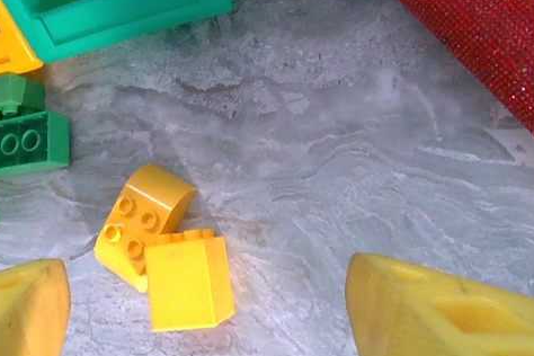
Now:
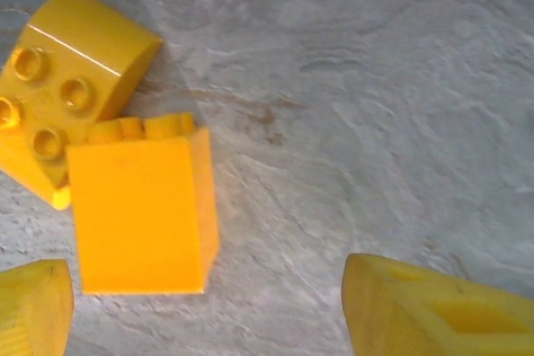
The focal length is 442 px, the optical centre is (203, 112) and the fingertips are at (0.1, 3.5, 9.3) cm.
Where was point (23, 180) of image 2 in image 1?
[120, 273]
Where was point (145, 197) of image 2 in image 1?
[184, 272]
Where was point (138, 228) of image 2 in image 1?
[180, 290]
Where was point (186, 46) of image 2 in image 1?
[209, 191]
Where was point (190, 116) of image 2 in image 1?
[212, 230]
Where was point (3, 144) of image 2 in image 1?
[111, 251]
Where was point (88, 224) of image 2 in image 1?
[155, 289]
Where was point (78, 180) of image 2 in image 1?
[150, 265]
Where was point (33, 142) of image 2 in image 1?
[127, 247]
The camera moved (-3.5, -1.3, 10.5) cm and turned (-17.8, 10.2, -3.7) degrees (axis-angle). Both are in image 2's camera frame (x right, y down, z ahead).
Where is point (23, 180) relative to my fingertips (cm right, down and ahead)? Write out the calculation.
Match in image 1: (120, 273)
Lens distortion: small
Corrected for the turn = (120, 273) rotated by (17.8, -10.2, 3.7) degrees = (36, 125)
Shift in y = 125 - 180 = -55 px
Pixels from centre = 125 - 112 = 13 px
Depth = (focal length * move down - pixels from centre * move ahead) / shift = (442 * (-1.3) - 13 * 10.5) / (-55) = (-574.6 - 136.5) / (-55) = -711.1 / (-55) = 12.9 cm
Right of the camera = (x - centre x) * depth / focal length = (23 - 203) * 12.9 / 442 = -5.3 cm
Down from the camera = (y - centre y) * depth / focal length = (180 - 112) * 12.9 / 442 = 2.0 cm
Offset = (right, down, depth) - fingertips = (-5.3, 2.0, 12.9) - (0.1, 3.5, 9.3) = (-5.4, -1.5, 3.6) cm
Would closing now pinch that exact spot? no
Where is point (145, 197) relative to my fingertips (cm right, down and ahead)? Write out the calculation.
Match in image 1: (184, 272)
Lens distortion: small
Corrected for the turn = (184, 272) rotated by (17.8, -10.2, 3.7) degrees = (101, 126)
Shift in y = 126 - 197 = -71 px
Pixels from centre = 126 - 112 = 14 px
Depth = (focal length * move down - pixels from centre * move ahead) / shift = (442 * (-1.3) - 14 * 10.5) / (-71) = (-574.6 - 147) / (-71) = -721.6 / (-71) = 10.2 cm
Right of the camera = (x - centre x) * depth / focal length = (145 - 203) * 10.2 / 442 = -1.3 cm
Down from the camera = (y - centre y) * depth / focal length = (197 - 112) * 10.2 / 442 = 2.0 cm
Offset = (right, down, depth) - fingertips = (-1.3, 2.0, 10.2) - (0.1, 3.5, 9.3) = (-1.4, -1.5, 0.9) cm
Would closing now pinch that exact spot? maybe
